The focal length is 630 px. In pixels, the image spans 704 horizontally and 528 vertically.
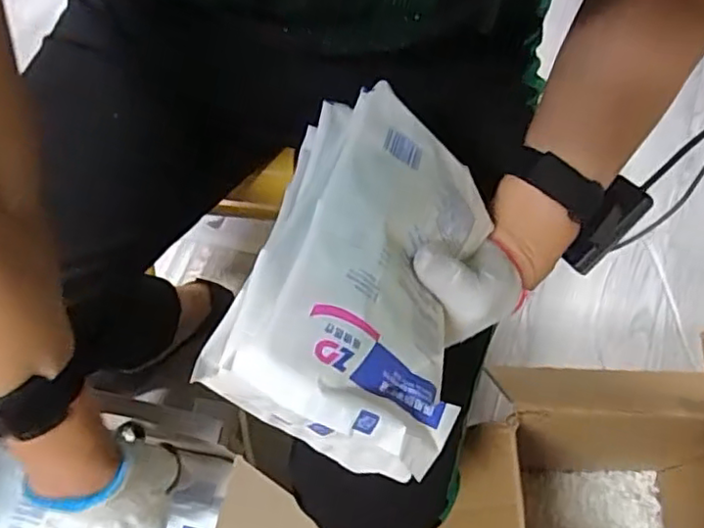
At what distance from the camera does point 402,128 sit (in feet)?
1.146

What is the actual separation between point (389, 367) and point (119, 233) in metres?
0.307

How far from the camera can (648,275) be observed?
101.9cm

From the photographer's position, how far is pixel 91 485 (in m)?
0.419

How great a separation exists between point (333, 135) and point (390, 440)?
16.3cm

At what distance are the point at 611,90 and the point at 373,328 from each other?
0.217 meters

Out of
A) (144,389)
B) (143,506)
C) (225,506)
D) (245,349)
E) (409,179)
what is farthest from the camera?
(144,389)

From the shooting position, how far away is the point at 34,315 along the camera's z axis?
0.353m

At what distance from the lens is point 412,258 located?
13.26 inches

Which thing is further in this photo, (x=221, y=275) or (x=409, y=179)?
(x=221, y=275)

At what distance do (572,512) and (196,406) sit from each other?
1.753 ft

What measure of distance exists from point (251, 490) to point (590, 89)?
1.277 feet

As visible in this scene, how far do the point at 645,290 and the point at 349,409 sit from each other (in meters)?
0.869

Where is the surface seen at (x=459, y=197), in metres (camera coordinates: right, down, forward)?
(0.064, -0.039, 0.372)

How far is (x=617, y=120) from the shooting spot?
390 millimetres

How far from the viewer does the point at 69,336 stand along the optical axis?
383 mm

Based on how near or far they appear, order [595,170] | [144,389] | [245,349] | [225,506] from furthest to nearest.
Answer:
[144,389] → [225,506] → [595,170] → [245,349]

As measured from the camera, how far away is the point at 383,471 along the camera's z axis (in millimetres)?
342

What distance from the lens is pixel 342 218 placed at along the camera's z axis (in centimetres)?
30.5

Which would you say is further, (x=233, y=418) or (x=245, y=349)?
(x=233, y=418)

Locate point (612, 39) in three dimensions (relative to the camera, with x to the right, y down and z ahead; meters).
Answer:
(0.153, -0.131, 0.372)

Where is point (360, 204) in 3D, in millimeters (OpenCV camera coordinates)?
(4, -29, 312)
